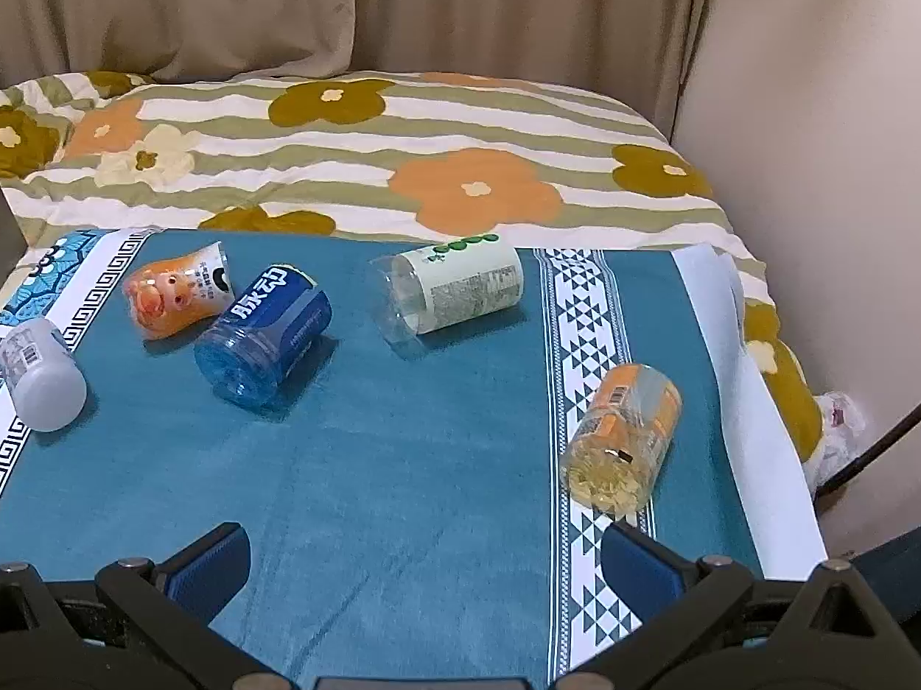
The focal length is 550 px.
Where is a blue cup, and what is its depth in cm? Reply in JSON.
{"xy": [266, 334], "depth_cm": 34.2}
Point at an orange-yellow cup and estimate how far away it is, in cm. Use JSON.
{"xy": [625, 436], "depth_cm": 29.9}
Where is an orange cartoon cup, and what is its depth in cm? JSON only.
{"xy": [181, 290], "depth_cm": 38.0}
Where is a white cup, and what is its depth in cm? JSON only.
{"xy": [39, 373], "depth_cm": 31.6}
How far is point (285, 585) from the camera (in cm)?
29.9
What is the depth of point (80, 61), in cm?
118.0
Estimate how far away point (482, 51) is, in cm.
126.6
